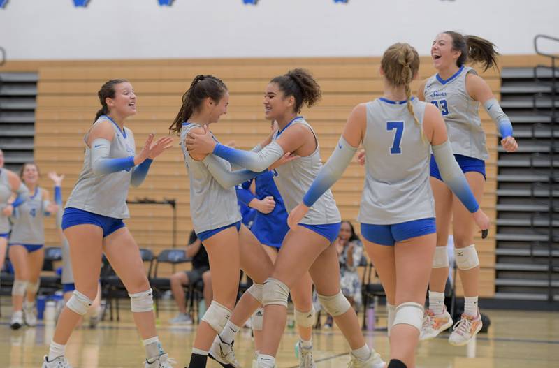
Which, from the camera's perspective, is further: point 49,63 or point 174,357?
point 49,63

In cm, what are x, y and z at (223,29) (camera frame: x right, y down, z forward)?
(-92, -257, 2512)

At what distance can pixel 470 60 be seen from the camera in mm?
10342

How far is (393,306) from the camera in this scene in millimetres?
8844

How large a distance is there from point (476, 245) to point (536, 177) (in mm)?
1516

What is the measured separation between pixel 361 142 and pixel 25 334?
8858 mm

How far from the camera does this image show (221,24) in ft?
82.2

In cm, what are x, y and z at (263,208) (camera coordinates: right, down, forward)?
(-10, 15, 928)

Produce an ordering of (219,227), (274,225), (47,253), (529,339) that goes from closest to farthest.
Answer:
(219,227) → (274,225) → (529,339) → (47,253)

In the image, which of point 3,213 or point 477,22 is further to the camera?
point 477,22

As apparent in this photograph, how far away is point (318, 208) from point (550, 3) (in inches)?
611

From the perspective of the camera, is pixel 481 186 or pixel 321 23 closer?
pixel 481 186

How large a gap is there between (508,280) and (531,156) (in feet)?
6.71

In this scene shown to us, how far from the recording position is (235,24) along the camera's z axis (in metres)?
25.0

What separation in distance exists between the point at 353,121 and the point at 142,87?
717 inches

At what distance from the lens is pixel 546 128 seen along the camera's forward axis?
927 inches

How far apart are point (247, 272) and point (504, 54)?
15333 millimetres

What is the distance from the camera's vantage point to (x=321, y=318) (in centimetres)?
2019

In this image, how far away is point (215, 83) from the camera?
884 centimetres

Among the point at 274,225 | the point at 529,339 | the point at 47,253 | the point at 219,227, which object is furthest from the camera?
the point at 47,253

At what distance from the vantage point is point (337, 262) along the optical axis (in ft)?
30.5

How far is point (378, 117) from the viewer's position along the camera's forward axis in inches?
294

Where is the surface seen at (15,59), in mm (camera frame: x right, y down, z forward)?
(-4553, -2147, 26088)
